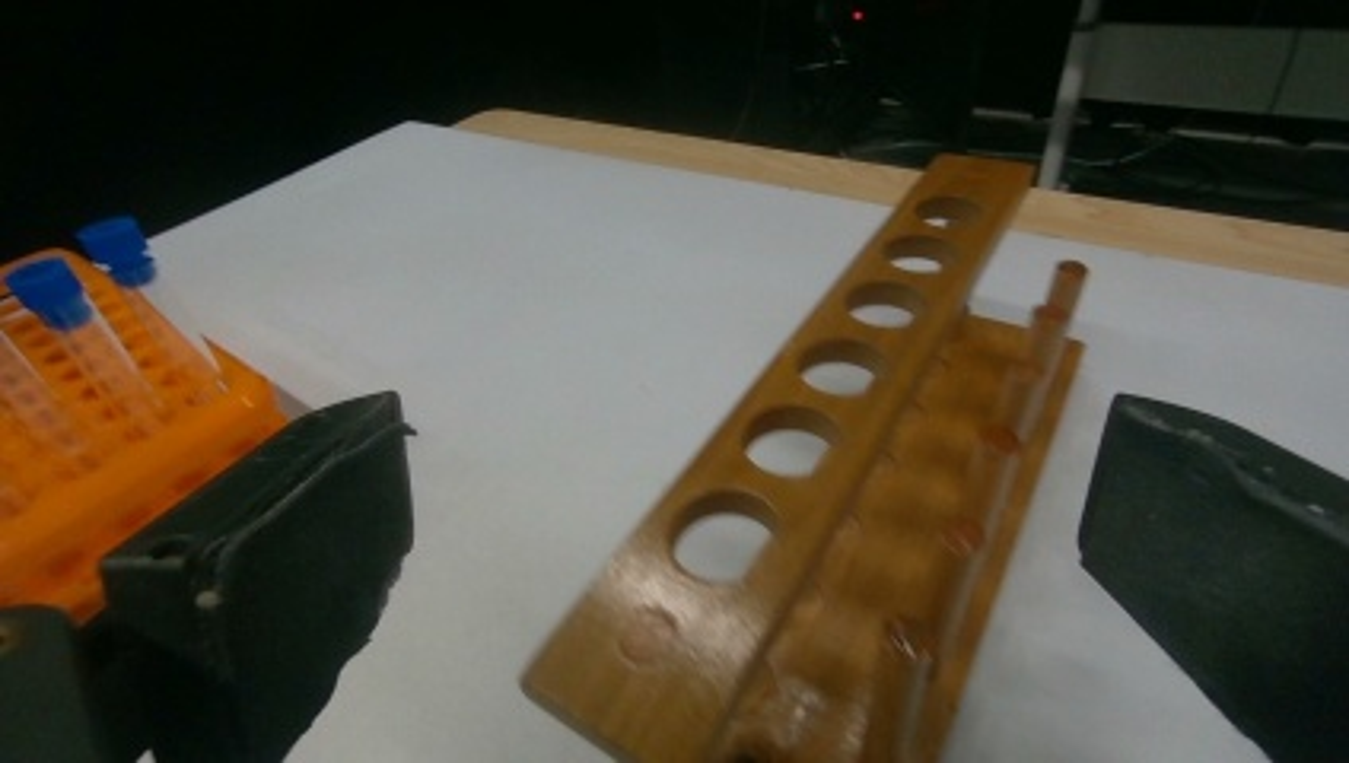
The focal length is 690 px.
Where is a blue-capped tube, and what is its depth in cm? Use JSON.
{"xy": [116, 243], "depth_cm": 22.3}
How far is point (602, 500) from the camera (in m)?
0.26
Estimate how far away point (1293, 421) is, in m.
0.25
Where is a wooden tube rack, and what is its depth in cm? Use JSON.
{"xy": [800, 659], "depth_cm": 19.1}
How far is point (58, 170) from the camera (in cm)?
75.9
